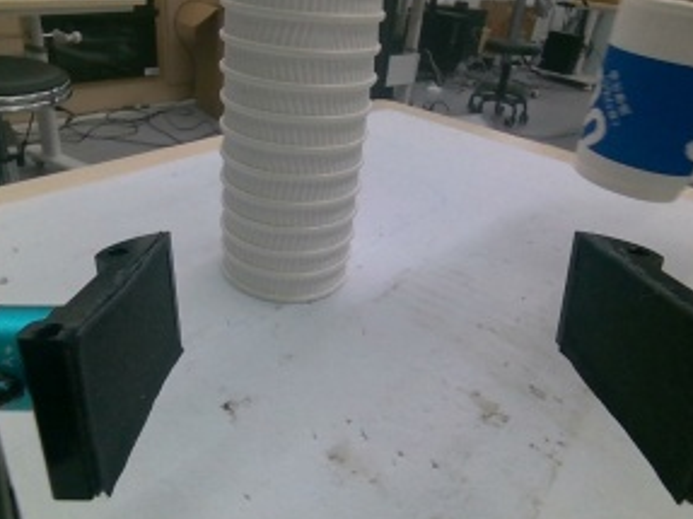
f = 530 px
Along the viewing direction, how far away is the held cup located at <674, 95>?
10.2 inches

Along the viewing direction, how far away is pixel <242, 293>?
11.7 inches

Along the viewing direction, how far away is pixel <353, 131>?
10.4 inches

